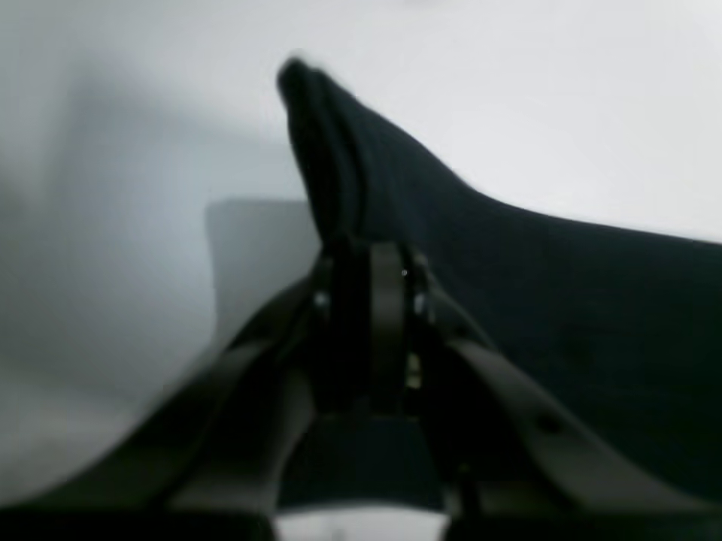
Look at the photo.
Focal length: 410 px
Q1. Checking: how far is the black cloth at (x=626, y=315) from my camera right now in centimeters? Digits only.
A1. 21

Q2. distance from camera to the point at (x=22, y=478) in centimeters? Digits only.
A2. 18

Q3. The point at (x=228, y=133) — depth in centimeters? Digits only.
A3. 21

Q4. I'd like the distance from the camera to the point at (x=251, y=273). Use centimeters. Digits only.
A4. 21

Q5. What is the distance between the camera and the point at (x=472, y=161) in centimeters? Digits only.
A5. 23

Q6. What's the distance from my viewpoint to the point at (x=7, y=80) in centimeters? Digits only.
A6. 20

